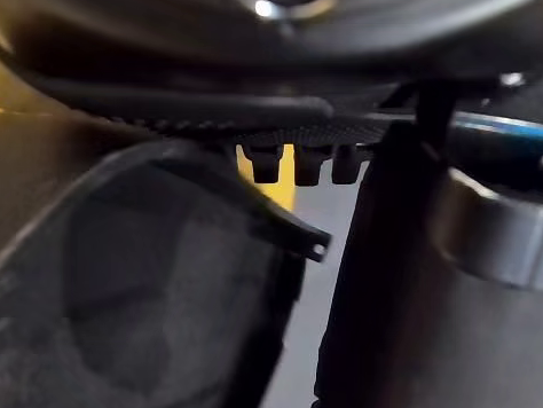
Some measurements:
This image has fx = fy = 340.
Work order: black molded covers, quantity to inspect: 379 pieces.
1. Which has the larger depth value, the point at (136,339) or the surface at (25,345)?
The point at (136,339)
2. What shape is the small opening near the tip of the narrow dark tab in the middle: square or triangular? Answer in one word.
Square
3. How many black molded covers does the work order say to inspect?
379 pieces
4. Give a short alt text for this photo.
Close-up of dark parts with short, blunt teeth
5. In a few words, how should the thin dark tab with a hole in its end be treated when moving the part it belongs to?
Avoid bending or snagging it
